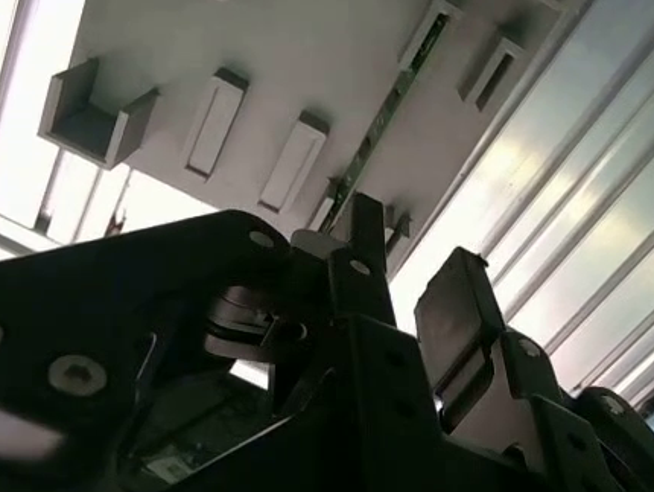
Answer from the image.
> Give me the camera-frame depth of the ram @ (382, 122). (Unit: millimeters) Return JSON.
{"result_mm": 319}
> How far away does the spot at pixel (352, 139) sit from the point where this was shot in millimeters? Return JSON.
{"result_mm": 326}
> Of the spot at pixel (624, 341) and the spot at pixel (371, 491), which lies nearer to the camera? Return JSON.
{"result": "spot at pixel (371, 491)"}
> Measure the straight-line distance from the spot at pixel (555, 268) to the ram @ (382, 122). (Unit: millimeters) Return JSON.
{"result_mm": 140}
